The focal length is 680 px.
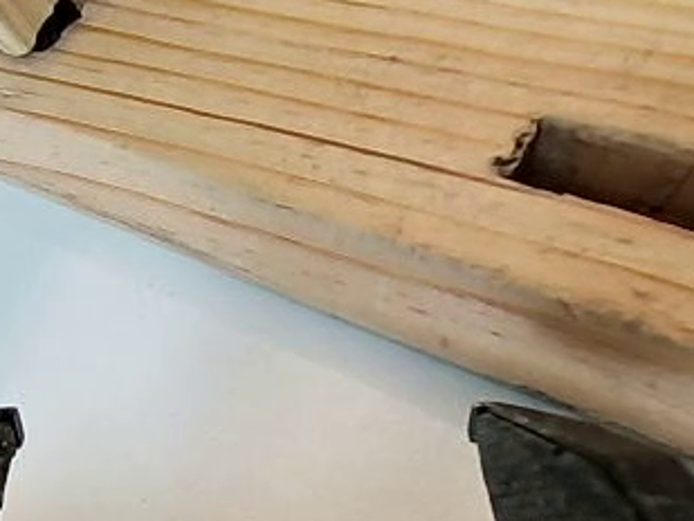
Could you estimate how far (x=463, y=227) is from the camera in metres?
0.114

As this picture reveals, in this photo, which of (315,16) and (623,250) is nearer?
(623,250)

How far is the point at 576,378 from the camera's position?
0.117 meters

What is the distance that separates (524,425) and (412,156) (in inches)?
2.17

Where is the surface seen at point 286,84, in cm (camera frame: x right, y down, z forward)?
(-1.2, -3.3, 13.9)

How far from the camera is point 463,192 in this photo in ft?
0.389

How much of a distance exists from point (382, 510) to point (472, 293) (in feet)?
0.131

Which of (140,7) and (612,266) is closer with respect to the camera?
(612,266)

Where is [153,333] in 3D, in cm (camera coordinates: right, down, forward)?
(-4.2, 1.5, 14.3)

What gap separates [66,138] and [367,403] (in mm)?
83

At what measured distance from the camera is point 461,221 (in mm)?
115

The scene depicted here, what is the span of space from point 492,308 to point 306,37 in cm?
6.9

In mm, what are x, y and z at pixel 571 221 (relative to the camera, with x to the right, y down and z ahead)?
(33, -5, 113)

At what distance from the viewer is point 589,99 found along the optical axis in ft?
0.423

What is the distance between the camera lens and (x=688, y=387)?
0.106 meters

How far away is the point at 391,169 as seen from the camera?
0.123m

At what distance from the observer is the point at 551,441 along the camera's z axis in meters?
0.079

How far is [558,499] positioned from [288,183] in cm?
7.0

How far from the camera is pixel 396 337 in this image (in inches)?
5.31
